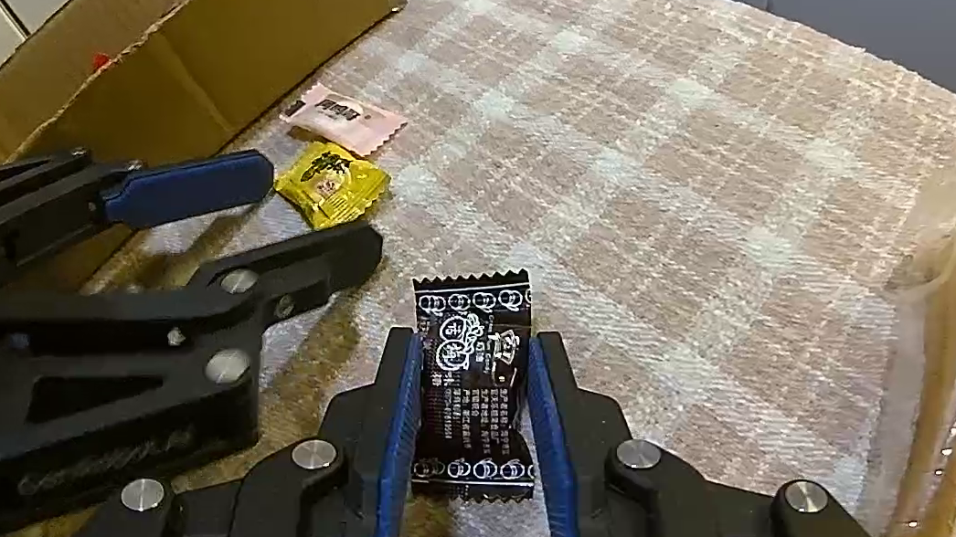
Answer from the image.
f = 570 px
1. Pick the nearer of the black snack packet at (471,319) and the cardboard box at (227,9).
The black snack packet.
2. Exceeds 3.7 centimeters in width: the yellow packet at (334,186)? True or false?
False.
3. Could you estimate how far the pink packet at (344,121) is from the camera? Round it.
19 centimeters.
